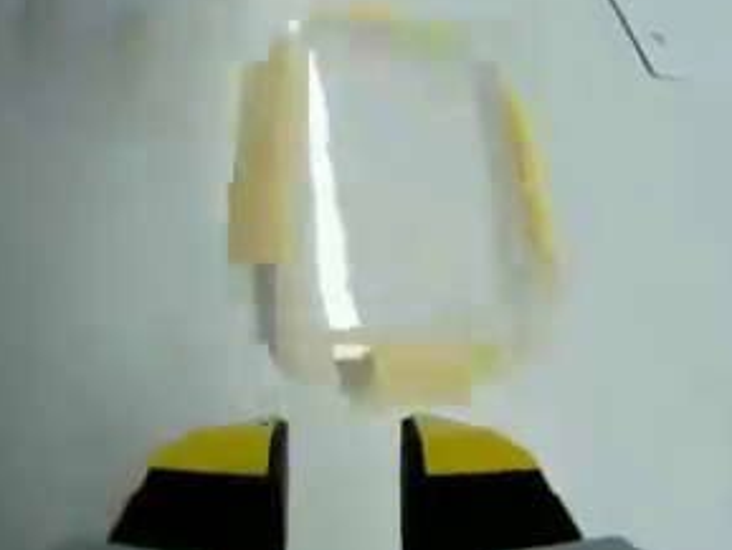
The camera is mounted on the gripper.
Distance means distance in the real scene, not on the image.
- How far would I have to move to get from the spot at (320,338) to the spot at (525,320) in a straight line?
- Somewhere around 10.9 centimetres.
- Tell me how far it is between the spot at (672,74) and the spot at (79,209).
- The distance is about 44.7 centimetres.
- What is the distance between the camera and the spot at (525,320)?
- 27.3 centimetres or so.
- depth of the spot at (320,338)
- Roughly 24.3 centimetres.
